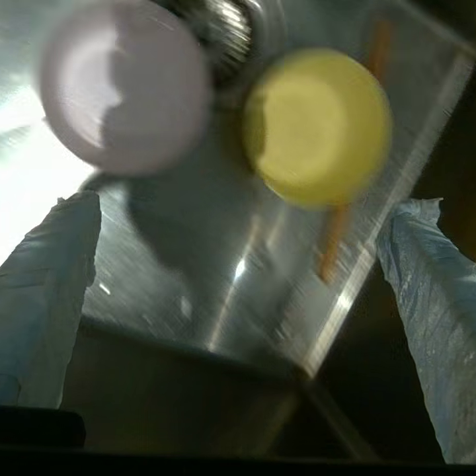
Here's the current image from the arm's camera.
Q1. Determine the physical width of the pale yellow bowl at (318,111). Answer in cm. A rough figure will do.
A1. 13

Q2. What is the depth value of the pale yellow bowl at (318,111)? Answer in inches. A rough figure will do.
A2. 15

